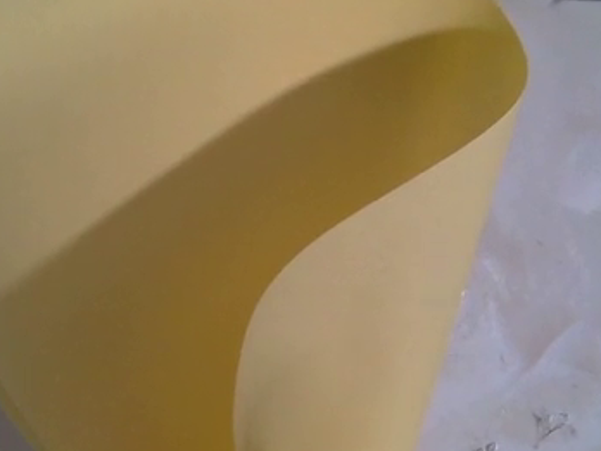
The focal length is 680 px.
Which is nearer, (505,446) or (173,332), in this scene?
(173,332)

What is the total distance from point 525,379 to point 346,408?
4.3 cm

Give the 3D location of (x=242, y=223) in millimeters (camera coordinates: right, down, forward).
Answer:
(-9, 0, 106)

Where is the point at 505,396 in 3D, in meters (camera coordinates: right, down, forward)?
(0.038, 0.032, 0.128)

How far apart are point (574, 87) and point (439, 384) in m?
0.06

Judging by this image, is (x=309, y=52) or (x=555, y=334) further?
(x=555, y=334)

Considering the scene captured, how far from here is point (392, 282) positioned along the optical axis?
108 millimetres

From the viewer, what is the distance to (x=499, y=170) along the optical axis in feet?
0.41

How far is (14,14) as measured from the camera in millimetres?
91

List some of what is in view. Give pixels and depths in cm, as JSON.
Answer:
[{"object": "sheet", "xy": [99, 152], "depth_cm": 9.6}]

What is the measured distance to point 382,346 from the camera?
0.11 m

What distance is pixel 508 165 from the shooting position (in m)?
0.12

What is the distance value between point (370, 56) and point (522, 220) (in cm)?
4.2

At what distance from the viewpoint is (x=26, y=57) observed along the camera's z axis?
0.09m

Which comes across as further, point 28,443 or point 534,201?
point 534,201

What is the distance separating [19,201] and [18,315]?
0.02 m

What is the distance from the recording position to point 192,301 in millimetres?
103

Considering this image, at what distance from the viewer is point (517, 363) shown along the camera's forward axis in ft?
0.42
